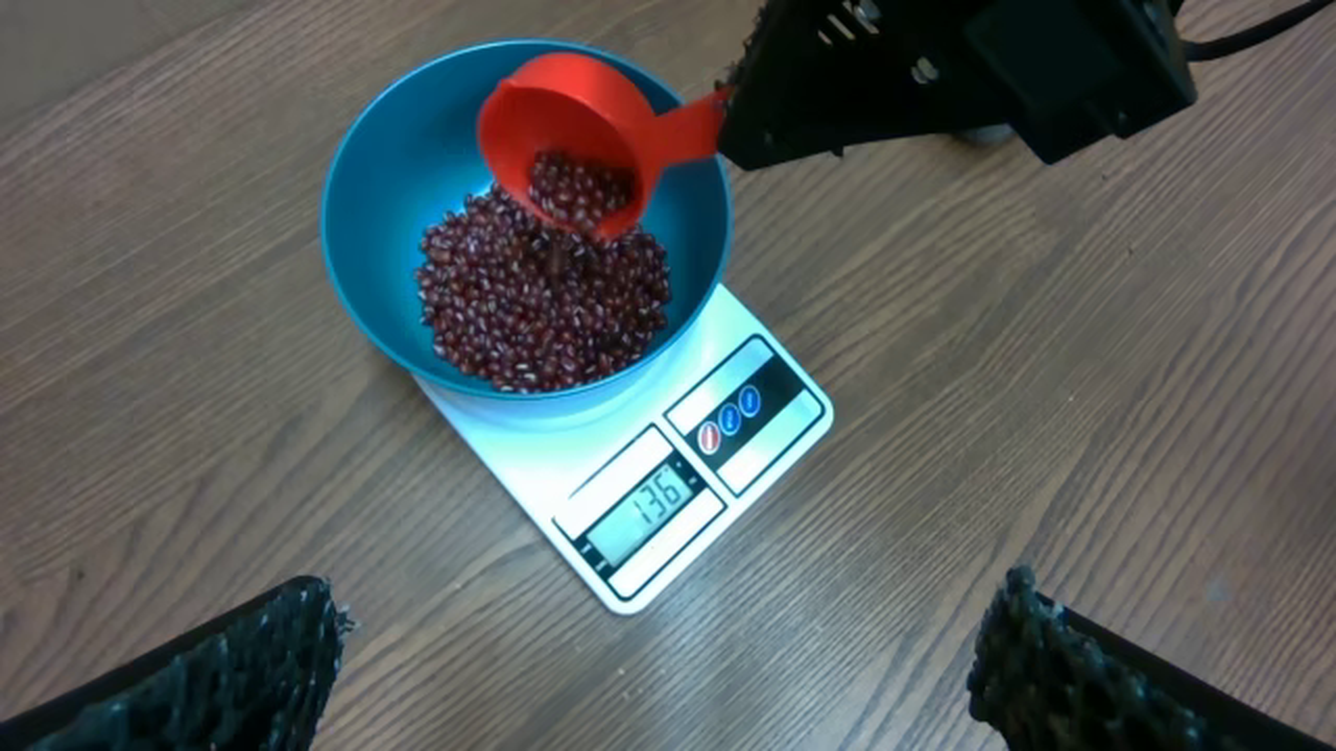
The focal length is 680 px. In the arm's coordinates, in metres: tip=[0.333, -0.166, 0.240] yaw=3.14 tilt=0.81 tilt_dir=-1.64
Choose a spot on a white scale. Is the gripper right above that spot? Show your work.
White scale: pixel (508, 453)
Spot straight below the gripper: (631, 621)
Error right in the image ≈ -0.061 m
Error up in the image ≈ 0.075 m
Image right, in the arm's axes = (cos(yaw), sin(yaw)) = (cos(3.14), sin(3.14)) = (-1.000, 0.002)
Image up, in the arm's axes = (-sin(yaw), cos(yaw)) = (-0.002, -1.000)
Move = error right * image right + error up * image up = -0.061 * (-1.000, 0.002) + 0.075 * (-0.002, -1.000) = (0.061, -0.075) m
Goal = tip + move = (0.333, -0.166) + (0.061, -0.075) = (0.394, -0.241) m
Distance to move = sqrt(0.061^2 + (-0.075)^2) = 0.097 m
Lined up (within 0.02 m)? 0.097 >= 0.02, so no
